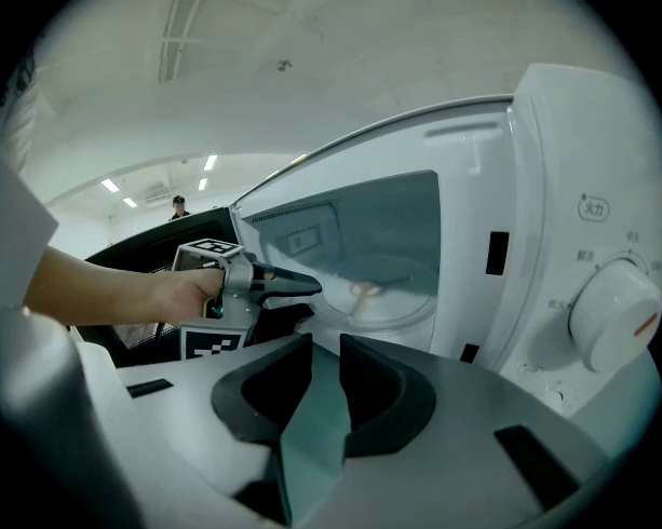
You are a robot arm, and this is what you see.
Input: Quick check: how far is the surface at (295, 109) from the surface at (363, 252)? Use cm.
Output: 333.4
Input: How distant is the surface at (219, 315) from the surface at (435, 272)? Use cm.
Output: 34.6
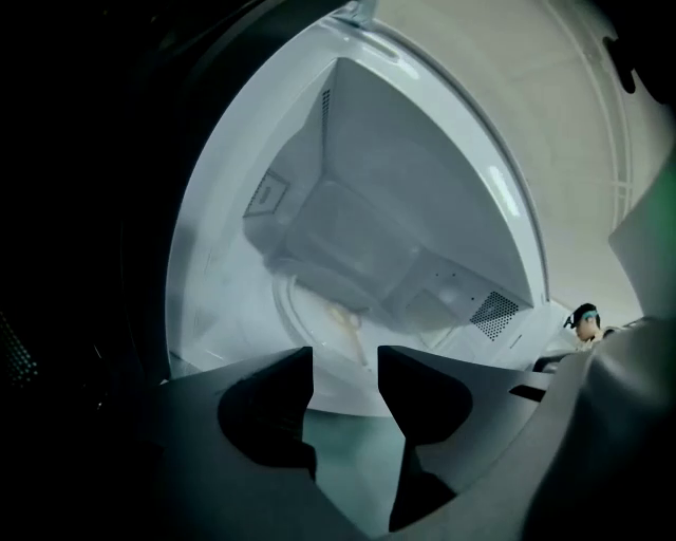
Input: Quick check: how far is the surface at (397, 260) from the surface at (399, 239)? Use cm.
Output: 4.9
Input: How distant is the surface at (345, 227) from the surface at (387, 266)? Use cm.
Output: 13.0
